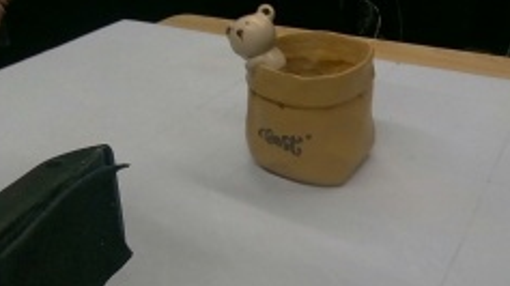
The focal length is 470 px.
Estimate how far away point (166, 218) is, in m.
0.28
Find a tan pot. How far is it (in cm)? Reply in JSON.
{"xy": [315, 112], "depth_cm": 26.4}
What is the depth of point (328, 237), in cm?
25.7
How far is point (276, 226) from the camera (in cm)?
26.7
